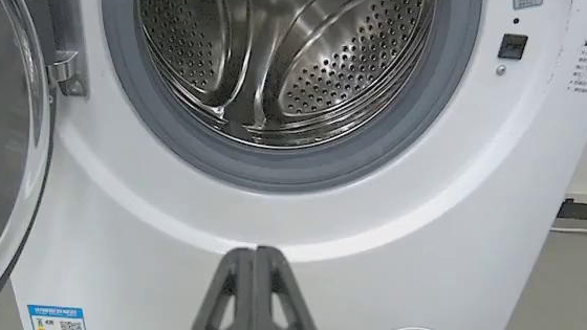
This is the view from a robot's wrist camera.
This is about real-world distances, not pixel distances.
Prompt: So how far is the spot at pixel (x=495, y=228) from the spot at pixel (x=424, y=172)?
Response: 10.1 centimetres

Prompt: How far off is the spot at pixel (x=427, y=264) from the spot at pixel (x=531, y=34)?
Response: 25.3 centimetres

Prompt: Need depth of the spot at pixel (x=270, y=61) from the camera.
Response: 75.6 centimetres

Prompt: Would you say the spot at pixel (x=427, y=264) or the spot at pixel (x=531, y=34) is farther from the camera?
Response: the spot at pixel (x=427, y=264)

